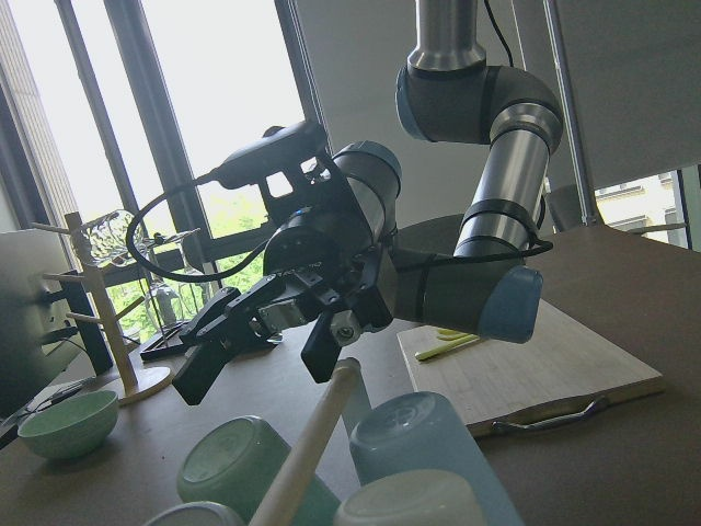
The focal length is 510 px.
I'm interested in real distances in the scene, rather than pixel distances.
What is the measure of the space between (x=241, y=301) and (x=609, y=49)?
2.51 meters

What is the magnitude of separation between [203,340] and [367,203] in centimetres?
16.1

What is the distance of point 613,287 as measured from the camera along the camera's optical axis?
81.0 centimetres

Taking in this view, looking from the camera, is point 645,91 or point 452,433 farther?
point 645,91

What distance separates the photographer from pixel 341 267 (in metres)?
0.34

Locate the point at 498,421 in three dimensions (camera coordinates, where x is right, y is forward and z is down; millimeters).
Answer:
(147, 507, 155)

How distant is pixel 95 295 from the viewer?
2.915 ft

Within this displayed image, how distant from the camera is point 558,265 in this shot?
3.330 ft

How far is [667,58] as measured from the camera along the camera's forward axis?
227.2 cm

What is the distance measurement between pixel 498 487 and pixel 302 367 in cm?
59.5

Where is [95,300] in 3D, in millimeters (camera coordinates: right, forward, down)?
(-447, 891, 61)

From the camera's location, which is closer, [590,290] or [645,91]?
[590,290]

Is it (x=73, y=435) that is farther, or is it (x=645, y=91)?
(x=645, y=91)

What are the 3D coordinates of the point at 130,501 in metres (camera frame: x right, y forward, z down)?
(-0.242, 0.559, 0.259)

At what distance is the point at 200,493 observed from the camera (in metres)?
0.25

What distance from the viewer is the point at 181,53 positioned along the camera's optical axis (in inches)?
106.62

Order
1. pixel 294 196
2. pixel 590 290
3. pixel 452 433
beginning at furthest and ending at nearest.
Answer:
pixel 590 290, pixel 294 196, pixel 452 433

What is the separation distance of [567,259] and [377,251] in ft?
2.68

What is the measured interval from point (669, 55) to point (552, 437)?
244.7cm

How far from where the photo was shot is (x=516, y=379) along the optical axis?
0.57 m

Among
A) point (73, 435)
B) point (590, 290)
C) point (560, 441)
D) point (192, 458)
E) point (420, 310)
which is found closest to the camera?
point (192, 458)

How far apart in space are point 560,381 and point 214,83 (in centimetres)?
262.7

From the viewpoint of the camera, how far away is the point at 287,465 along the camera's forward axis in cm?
21.4
